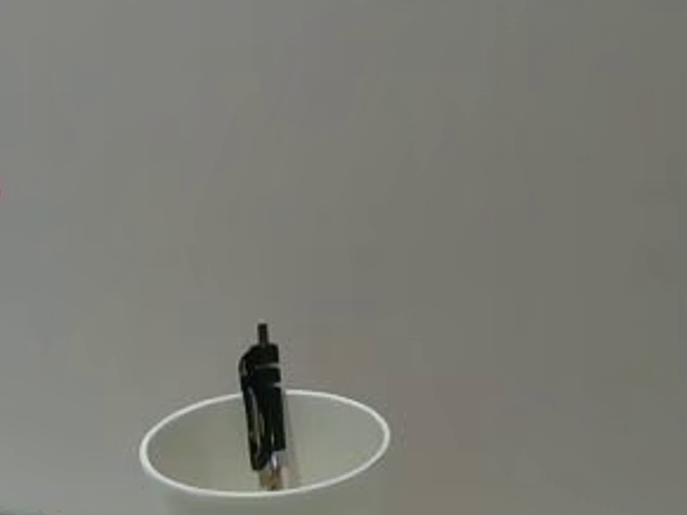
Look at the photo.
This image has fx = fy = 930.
### When you look at this photo, can you tell me which of the two, the spot at pixel [383, 442] or the spot at pixel [194, 109], is positioned farther away from the camera that took it?
1) the spot at pixel [194, 109] 2) the spot at pixel [383, 442]
1

### If you measured straight from the spot at pixel [626, 454] to the spot at pixel [194, 109] with a ruler, what would you get?
1) 86 mm 2) 236 mm 3) 143 mm
2

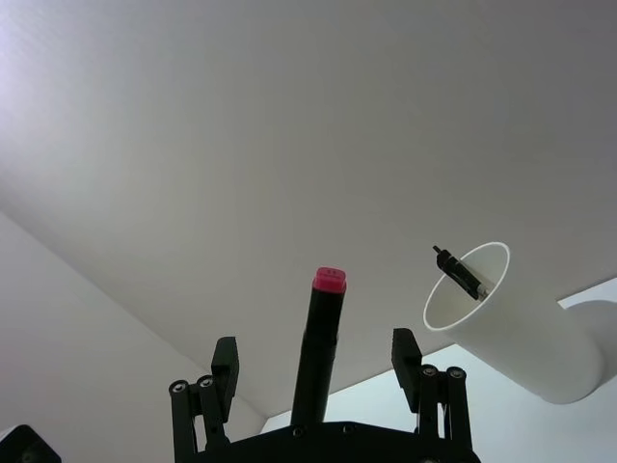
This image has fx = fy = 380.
### When you look at this photo, can you tell me which of the two, the pen at pixel [323, 329] or the spot at pixel [124, 56], is positioned farther away from the camera that took it?
1) the pen at pixel [323, 329] 2) the spot at pixel [124, 56]
2

### If you measured straight from the pen at pixel [323, 329] to the spot at pixel [332, 116] with a ruler, what would you get?
1) 477 mm 2) 248 mm
2

